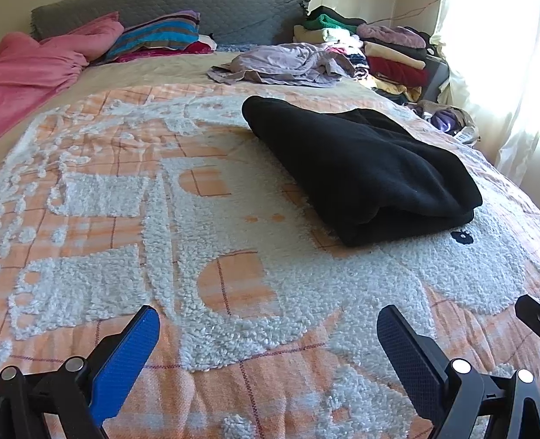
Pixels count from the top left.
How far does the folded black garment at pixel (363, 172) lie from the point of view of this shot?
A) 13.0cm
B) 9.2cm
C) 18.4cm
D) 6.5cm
C) 18.4cm
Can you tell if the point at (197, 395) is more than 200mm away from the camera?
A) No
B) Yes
A) No
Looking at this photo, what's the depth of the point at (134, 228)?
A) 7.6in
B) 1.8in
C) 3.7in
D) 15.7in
A) 7.6in
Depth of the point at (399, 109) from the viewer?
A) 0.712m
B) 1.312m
A) 0.712m
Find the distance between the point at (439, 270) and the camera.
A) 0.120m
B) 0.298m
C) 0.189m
C) 0.189m
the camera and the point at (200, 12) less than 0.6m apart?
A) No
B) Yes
A) No
